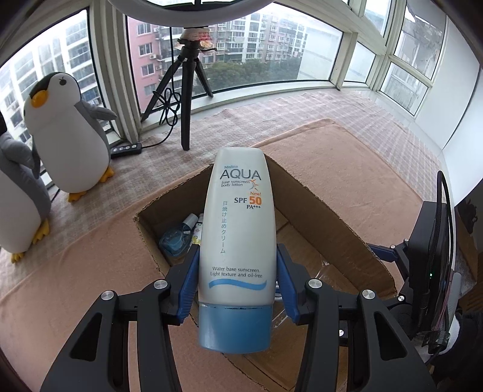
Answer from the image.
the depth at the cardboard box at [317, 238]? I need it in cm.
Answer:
~21.6 cm
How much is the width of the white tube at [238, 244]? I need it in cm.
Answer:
~4.4 cm
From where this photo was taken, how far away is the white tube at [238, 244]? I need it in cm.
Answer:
~10.1 cm
